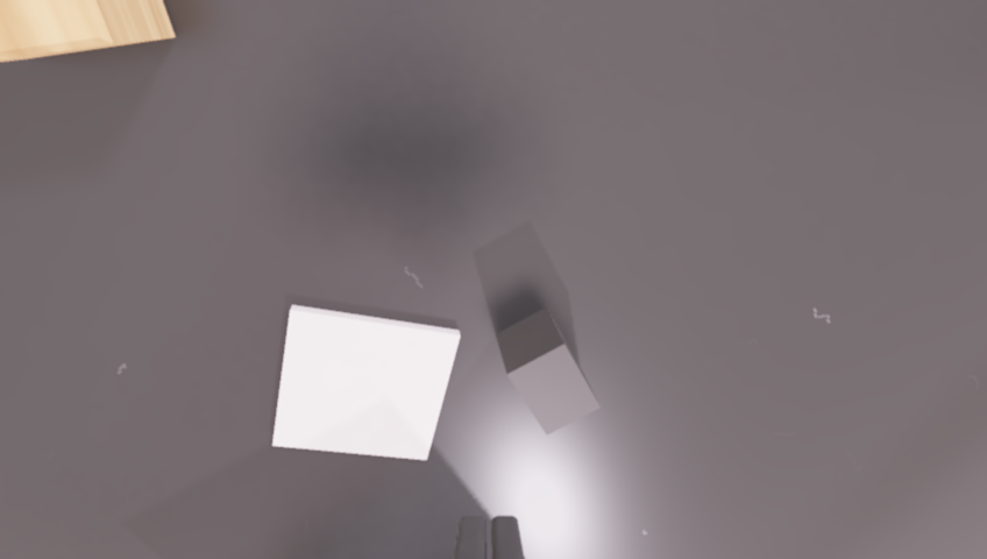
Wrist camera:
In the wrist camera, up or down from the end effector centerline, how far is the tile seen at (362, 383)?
0.2 in up
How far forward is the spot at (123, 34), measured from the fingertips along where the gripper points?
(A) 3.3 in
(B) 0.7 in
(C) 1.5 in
B
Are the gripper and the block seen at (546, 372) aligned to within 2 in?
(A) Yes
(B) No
A
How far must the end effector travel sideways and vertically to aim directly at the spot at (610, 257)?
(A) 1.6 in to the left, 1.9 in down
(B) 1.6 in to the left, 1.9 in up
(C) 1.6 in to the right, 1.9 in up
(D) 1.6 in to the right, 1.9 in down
C
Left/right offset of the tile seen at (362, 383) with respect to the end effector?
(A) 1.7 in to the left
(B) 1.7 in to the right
A
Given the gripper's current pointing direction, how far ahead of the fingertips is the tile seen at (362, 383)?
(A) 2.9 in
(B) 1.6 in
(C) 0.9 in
A
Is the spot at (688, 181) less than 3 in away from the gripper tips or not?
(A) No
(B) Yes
A
